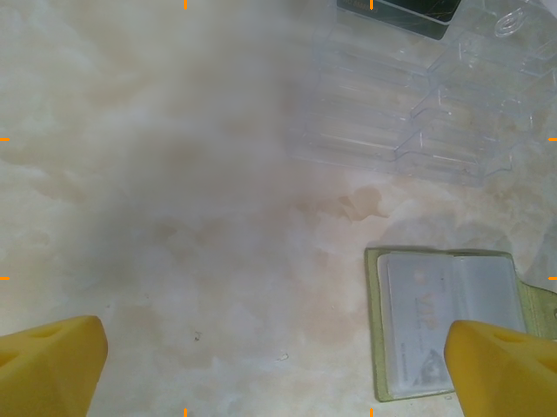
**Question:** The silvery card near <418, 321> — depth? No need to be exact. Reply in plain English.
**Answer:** The distance between the lens and the silvery card near <418, 321> is 0.25 meters.

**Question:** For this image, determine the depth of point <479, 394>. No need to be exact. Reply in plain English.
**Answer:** From the lens, point <479, 394> is about 0.08 meters away.

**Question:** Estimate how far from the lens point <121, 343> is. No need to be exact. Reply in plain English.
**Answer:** The range from the camera to point <121, 343> is 0.19 meters.

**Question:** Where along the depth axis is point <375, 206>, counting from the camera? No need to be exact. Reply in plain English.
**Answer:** The distance from the camera to point <375, 206> comes out to 0.27 meters.

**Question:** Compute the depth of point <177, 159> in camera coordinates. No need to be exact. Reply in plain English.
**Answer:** From where the picture was taken, point <177, 159> is about 0.23 meters away.

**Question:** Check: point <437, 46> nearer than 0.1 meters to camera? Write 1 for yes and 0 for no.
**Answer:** 0

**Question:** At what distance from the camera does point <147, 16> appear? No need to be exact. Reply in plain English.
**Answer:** The estimated depth of point <147, 16> from the camera is 0.24 meters.

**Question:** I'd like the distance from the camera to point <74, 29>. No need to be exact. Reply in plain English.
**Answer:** From where the picture was taken, point <74, 29> is about 0.22 meters away.

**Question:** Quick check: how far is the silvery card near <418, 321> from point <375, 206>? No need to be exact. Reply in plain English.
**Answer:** Point <375, 206> lies at a distance from the silvery card near <418, 321> of about 0.09 meters.

